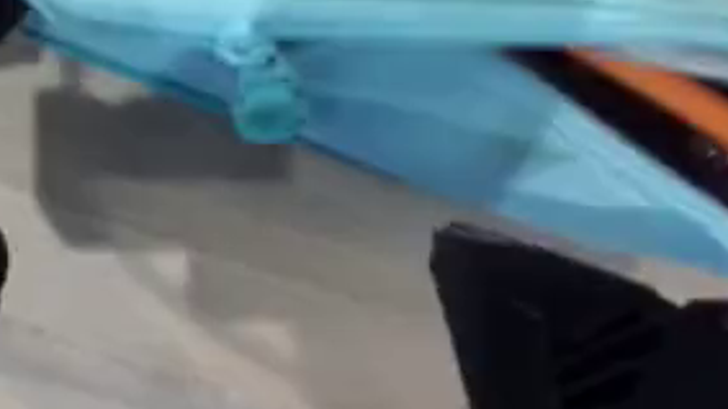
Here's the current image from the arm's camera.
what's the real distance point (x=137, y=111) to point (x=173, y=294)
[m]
About 0.063 meters.
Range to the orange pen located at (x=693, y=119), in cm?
About 24.0 centimeters.
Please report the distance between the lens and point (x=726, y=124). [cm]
About 24.0 centimeters.
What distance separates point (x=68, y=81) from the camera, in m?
About 0.285 meters.
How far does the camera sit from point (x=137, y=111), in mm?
About 289 millimeters.
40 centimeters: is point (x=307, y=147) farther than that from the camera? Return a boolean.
False
